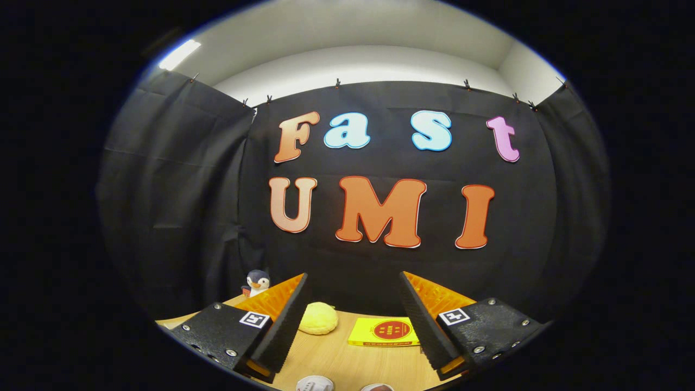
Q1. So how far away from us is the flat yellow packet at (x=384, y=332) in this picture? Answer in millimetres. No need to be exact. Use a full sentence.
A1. The camera is separated from the flat yellow packet at (x=384, y=332) by 445 millimeters.

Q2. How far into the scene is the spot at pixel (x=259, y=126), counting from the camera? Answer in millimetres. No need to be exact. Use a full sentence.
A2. From the look of it, the spot at pixel (x=259, y=126) is 1021 millimeters from the camera.

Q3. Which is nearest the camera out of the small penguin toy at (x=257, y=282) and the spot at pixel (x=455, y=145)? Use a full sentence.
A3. Between the spot at pixel (x=455, y=145) and the small penguin toy at (x=257, y=282), the nearer to the camera turns out to be the small penguin toy at (x=257, y=282).

